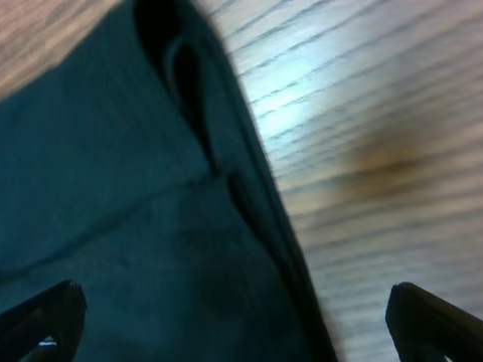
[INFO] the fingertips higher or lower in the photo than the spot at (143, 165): Lower
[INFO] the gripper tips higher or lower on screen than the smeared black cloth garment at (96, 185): Lower
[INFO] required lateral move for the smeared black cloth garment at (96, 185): Left
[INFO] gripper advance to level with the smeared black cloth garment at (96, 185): 79 millimetres
